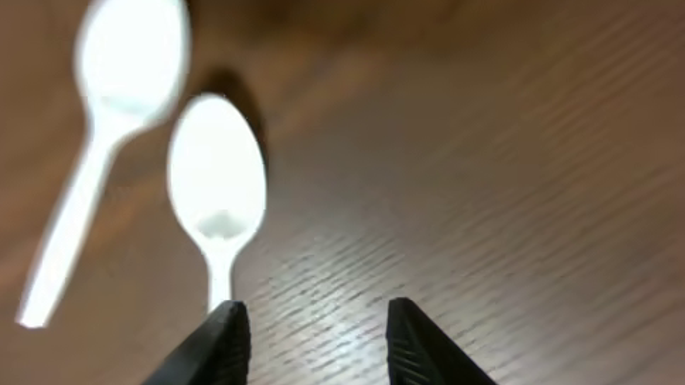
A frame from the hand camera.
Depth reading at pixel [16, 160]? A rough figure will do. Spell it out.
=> eighteen centimetres
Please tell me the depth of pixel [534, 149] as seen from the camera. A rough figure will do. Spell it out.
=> eighteen centimetres
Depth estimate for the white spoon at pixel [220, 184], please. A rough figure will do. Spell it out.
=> eighteen centimetres
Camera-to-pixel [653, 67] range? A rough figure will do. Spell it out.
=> seventeen centimetres
